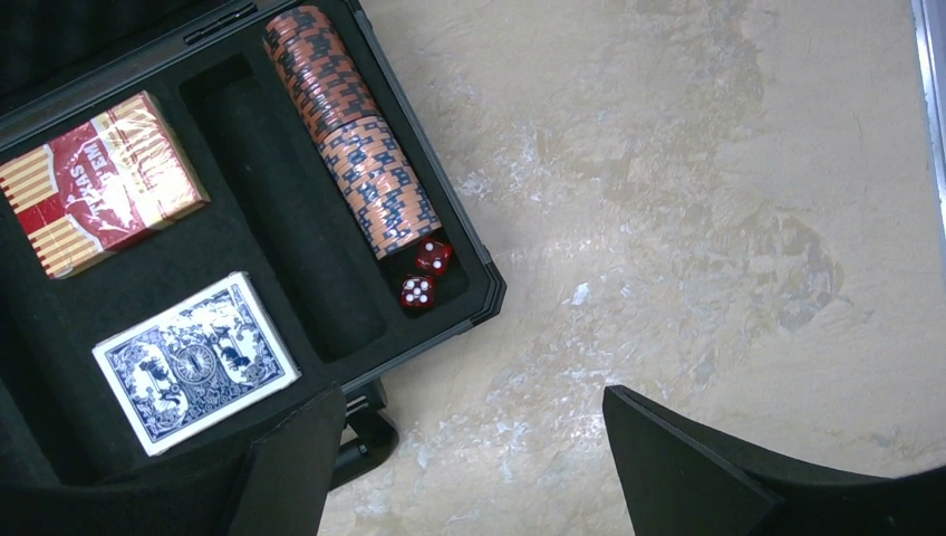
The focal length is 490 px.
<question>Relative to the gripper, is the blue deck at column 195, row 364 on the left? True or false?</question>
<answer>True</answer>
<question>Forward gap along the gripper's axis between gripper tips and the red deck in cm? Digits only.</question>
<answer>13.7</answer>
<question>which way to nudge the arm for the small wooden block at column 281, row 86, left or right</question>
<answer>Not visible</answer>
